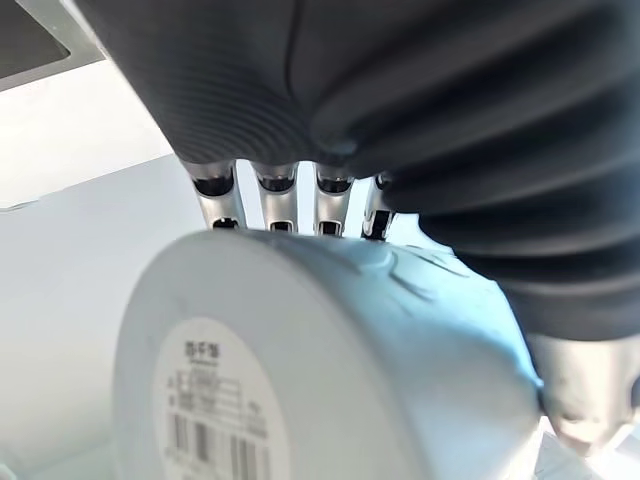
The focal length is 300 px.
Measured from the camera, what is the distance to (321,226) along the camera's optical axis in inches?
6.97

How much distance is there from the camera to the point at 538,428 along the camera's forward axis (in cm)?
7.8

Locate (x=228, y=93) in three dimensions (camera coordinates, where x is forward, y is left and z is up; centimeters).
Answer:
(6.4, 2.1, 3.3)

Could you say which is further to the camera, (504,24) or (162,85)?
(162,85)

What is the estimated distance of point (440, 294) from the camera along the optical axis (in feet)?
0.24

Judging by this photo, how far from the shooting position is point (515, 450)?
0.07 meters

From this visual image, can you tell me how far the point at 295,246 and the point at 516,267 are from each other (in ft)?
0.16

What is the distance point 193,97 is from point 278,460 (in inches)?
3.09

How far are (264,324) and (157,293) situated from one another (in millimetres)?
39

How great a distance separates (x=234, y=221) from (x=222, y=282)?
76mm

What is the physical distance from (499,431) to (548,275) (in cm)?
3.4

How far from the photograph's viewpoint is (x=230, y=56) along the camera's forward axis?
55 mm

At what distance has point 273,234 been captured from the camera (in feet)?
0.23

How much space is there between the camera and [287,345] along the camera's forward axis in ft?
0.20

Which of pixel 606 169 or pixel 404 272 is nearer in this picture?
pixel 606 169

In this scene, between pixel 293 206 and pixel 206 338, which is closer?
pixel 206 338

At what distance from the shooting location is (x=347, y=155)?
2.82 inches

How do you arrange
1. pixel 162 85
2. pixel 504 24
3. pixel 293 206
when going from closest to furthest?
pixel 504 24, pixel 162 85, pixel 293 206

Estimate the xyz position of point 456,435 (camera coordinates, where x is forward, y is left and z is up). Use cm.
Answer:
(5.6, -2.3, -3.4)

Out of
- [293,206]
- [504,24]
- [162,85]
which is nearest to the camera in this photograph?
[504,24]

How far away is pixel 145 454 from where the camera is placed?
0.08 m

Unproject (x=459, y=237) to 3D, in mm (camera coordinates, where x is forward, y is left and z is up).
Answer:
(68, -29, 3)

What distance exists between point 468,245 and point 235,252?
53 millimetres
